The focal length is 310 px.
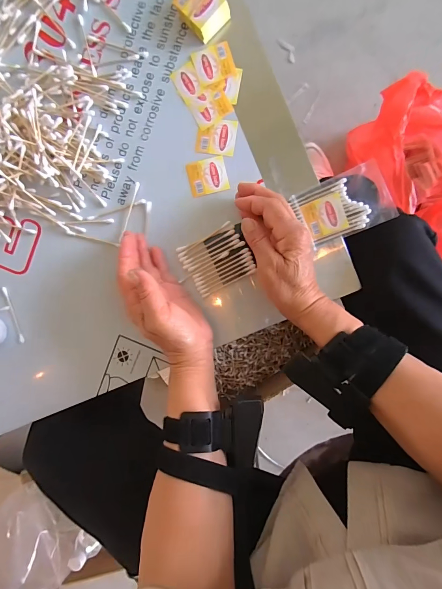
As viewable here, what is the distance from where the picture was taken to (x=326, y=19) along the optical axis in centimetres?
75.9

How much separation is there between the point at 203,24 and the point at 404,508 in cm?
49.7

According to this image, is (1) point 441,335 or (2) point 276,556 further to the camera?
(1) point 441,335

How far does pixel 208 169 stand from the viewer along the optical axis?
0.363 metres

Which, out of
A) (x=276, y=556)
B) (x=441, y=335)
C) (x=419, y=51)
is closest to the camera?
(x=276, y=556)

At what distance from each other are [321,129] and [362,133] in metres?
0.198

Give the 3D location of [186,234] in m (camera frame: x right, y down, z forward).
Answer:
(-0.041, -0.071, 0.370)

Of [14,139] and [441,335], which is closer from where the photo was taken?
[441,335]

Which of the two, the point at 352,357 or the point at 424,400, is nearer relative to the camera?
the point at 424,400

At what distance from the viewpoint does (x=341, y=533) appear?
0.833ft

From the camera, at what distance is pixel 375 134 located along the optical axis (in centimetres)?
57.6

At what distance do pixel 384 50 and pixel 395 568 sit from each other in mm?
989

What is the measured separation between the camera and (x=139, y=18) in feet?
1.167

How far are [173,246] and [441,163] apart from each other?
66.7 cm

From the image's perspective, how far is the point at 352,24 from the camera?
29.71 inches

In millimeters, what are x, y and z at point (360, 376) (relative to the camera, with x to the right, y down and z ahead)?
(121, 71, 271)

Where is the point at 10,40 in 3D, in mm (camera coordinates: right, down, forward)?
(-248, -300, 367)

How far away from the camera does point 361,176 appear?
0.341 meters

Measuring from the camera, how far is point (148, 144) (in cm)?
36.8

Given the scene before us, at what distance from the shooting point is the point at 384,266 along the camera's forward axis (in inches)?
13.11

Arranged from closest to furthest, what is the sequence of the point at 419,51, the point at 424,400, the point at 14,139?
the point at 424,400
the point at 14,139
the point at 419,51

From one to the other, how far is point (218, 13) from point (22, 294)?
0.393 metres

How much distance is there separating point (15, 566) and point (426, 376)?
40.91 inches
